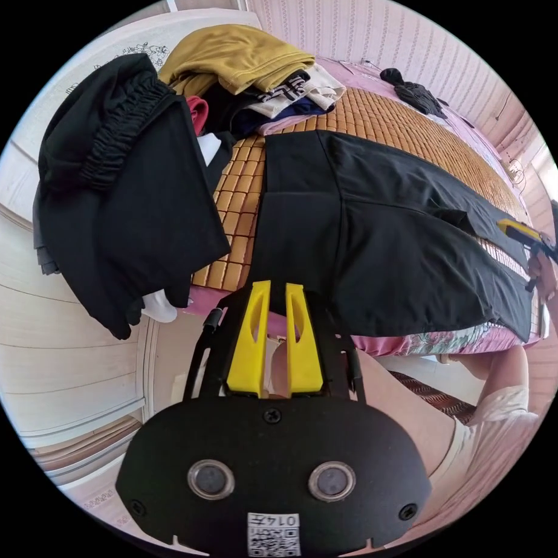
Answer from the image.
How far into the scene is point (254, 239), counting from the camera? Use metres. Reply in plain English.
Point (254, 239) is at a depth of 0.24 m.
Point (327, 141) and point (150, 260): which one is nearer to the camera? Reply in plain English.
Between point (327, 141) and point (150, 260), the one closer to the camera is point (150, 260).
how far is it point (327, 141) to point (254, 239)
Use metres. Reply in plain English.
The segment joining point (327, 141) and point (254, 239) has a length of 0.26 m.
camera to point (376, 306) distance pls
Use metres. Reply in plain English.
The depth of point (376, 306) is 0.21 m.
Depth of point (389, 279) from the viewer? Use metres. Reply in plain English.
The depth at point (389, 279) is 0.21 m.
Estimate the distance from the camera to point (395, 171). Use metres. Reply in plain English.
The depth at point (395, 171) is 0.24 m.
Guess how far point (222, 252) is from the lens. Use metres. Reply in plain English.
Looking through the camera, point (222, 252) is about 0.19 m away.
